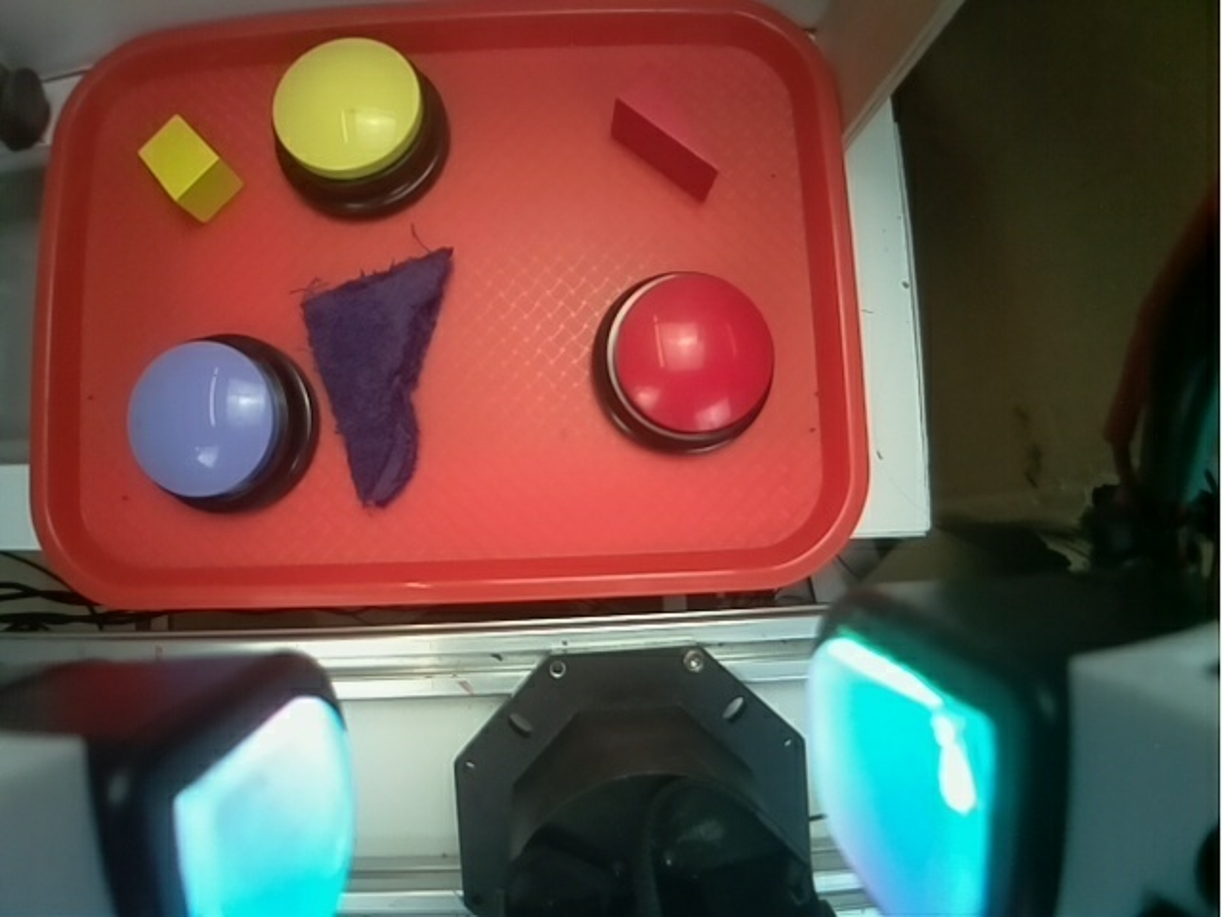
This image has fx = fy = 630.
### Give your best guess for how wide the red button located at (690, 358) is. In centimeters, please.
7.8

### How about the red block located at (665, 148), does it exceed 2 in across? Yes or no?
no

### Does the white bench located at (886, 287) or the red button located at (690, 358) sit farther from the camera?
white bench

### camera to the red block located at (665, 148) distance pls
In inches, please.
11.9

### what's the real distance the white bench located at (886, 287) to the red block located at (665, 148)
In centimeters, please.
13.8

